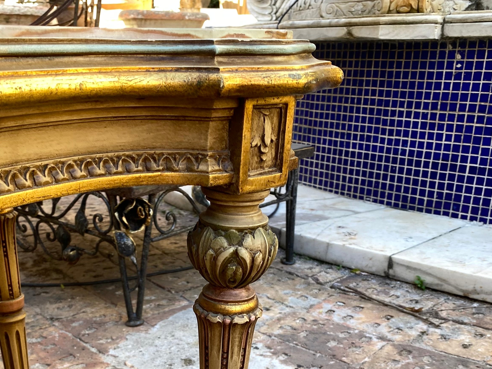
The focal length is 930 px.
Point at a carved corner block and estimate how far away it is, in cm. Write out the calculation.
Location: (261, 142)
Edges: (252, 191), (270, 97)
Apparent span = sqrt((270 - 252)^2 + (191 - 97)^2) = 96 px
True span: about 9.5 cm
Distance from the camera = focal length * true span / apparent span = 930 * 9.5 / 96 = 92.0 cm
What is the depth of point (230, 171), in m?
0.924
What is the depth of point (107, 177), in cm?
90.2
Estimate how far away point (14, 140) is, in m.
0.846
